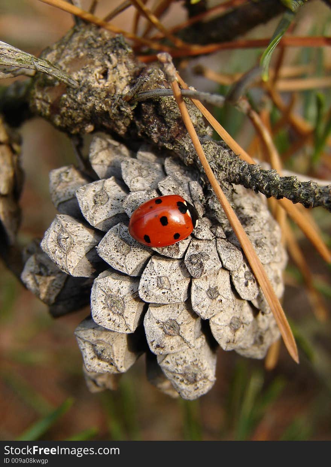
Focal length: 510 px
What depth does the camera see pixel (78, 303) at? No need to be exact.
About 6 centimetres.
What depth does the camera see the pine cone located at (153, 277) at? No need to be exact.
About 5 centimetres.
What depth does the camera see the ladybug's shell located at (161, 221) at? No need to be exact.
About 5 centimetres.
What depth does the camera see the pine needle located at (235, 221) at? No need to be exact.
About 6 centimetres.
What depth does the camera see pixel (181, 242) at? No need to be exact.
About 6 centimetres.
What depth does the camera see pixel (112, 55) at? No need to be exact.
About 6 centimetres.
